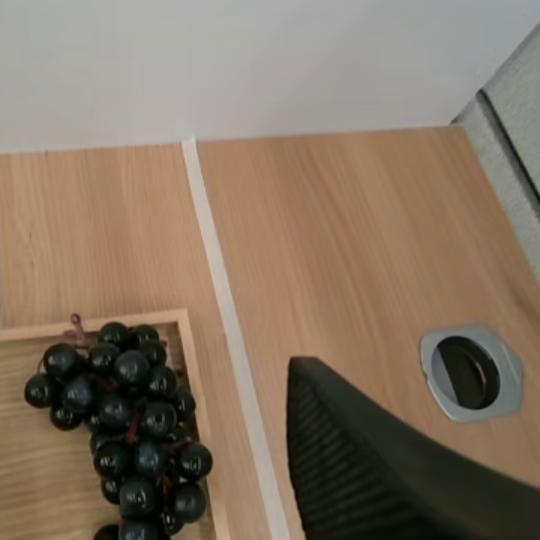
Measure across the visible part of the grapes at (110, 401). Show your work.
True size ≈ 14.2 cm
Endpoints: (73, 317), (172, 538)
Size in pixels = √((172 − 73)² + (538 − 317)²) = 242 px
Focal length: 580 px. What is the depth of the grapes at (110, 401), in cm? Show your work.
Depth = focal length × true size / size in pixels = 580 × 14.2 / 242 = 34.0 cm
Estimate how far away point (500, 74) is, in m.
0.493
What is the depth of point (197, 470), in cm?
31.9
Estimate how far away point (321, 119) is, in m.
0.498
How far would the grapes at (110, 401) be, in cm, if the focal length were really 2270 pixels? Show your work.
Depth = focal length × true size / size in pixels = 2270 × 14.2 / 242 = 133.2 cm
